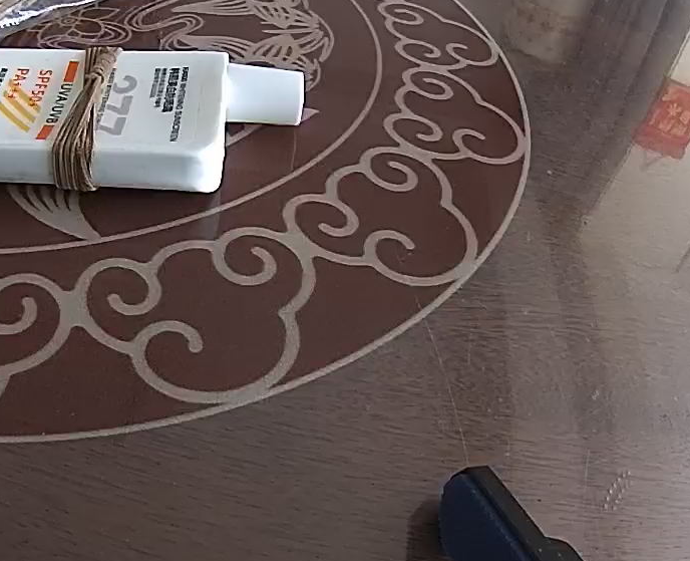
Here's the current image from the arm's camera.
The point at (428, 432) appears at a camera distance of one hundred thirty-three millimetres.
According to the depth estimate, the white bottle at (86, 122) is one hundred forty-four millimetres from the camera.
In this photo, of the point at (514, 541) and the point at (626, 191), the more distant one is the point at (626, 191).
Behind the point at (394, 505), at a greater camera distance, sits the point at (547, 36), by one hundred forty-eight millimetres.
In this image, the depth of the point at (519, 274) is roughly one hundred sixty-seven millimetres.
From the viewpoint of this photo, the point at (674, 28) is three hundred thirty-five millimetres away.
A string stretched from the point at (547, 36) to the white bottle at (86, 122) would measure two hundred twenty millimetres.
